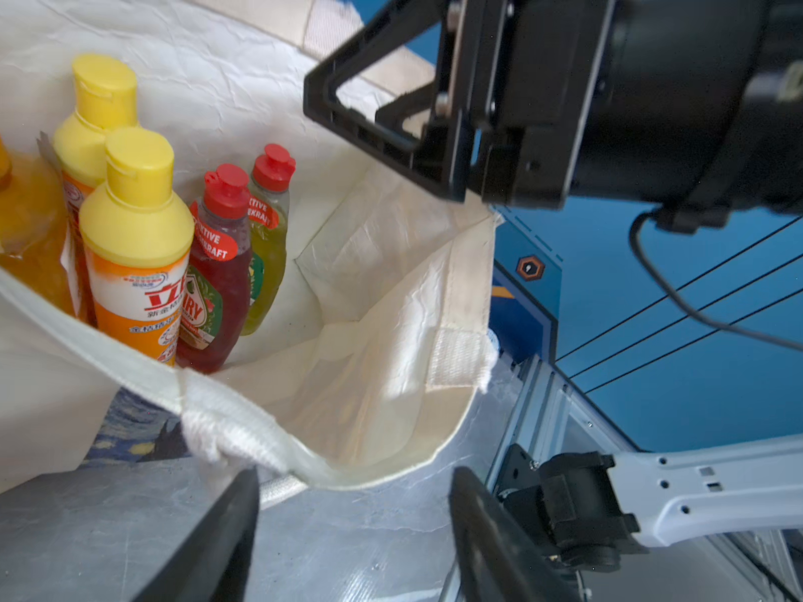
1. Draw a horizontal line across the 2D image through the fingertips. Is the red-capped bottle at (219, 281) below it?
No
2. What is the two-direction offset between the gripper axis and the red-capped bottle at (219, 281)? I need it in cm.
10.7 cm left and 2.1 cm down
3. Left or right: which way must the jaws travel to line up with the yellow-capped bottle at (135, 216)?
Left
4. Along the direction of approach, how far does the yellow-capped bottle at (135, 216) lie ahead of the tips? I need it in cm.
10.8 cm
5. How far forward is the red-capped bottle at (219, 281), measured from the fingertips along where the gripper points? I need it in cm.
17.6 cm
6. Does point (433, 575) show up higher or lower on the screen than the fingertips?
Lower
